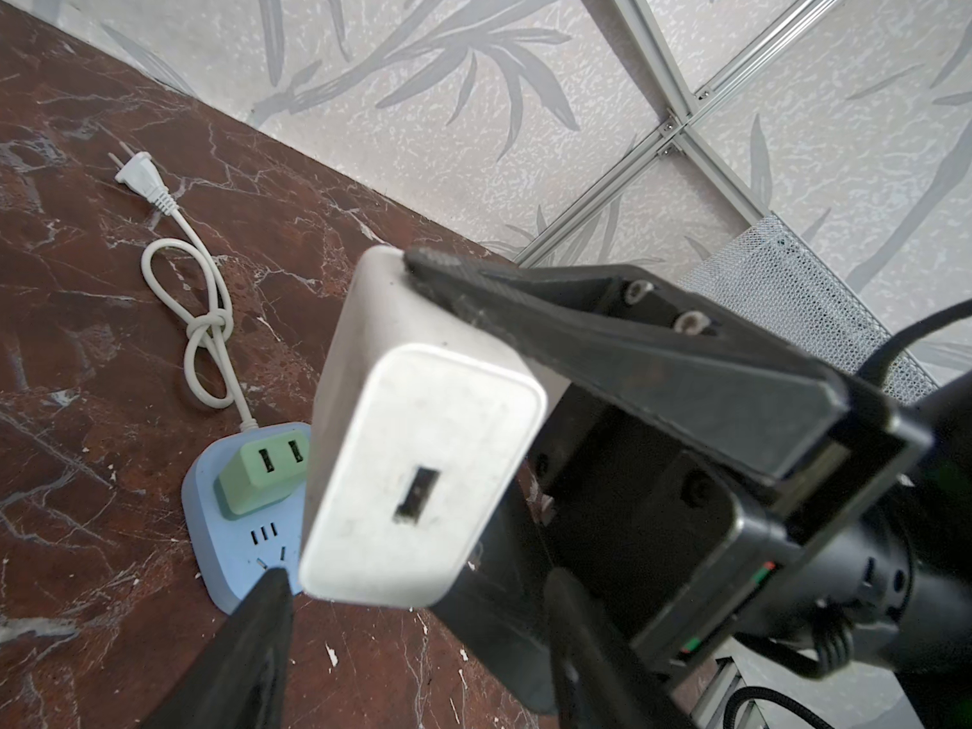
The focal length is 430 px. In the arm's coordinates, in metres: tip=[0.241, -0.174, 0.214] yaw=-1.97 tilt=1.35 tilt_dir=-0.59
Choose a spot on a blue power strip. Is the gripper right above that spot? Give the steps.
Blue power strip: at (245, 544)
Going straight down, the gripper lands at: (421, 599)
Offset right in the image ≈ 0.016 m, ignoring height (the point only appears left of the landing spot because of the viewpoint)
Offset up in the image ≈ 0.075 m
Image right, in the arm's axes = (cos(yaw), sin(yaw)) = (cos(-1.97), sin(-1.97)) = (-0.389, -0.921)
Image up, in the arm's axes = (-sin(yaw), cos(yaw)) = (0.921, -0.389)
Move = offset right × image right + offset up × image up = 0.016 × (-0.389, -0.921) + 0.075 × (0.921, -0.389) = (0.063, -0.044) m
New position = tip + move = (0.241, -0.174) + (0.063, -0.044) = (0.304, -0.218) m
Distance to move = √(0.063² + (-0.044)²) = 0.077 m
Lined up (within 0.02 m)? 0.077 ≥ 0.02, so no
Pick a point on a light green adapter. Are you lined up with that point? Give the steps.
Light green adapter: at (263, 475)
Going straight down, the gripper lands at: (421, 599)
Offset right in the image ≈ 0.000 m
Offset up in the image ≈ 0.090 m
Image right, in the arm's axes = (cos(yaw), sin(yaw)) = (cos(-1.97), sin(-1.97)) = (-0.389, -0.921)
Image up, in the arm's axes = (-sin(yaw), cos(yaw)) = (0.921, -0.389)
Move = offset right × image right + offset up × image up = 0.000 × (-0.389, -0.921) + 0.090 × (0.921, -0.389) = (0.083, -0.035) m
New position = tip + move = (0.241, -0.174) + (0.083, -0.035) = (0.324, -0.209) m
Distance to move = √(0.083² + (-0.035)²) = 0.090 m
Lined up (within 0.02 m)? 0.090 ≥ 0.02, so no
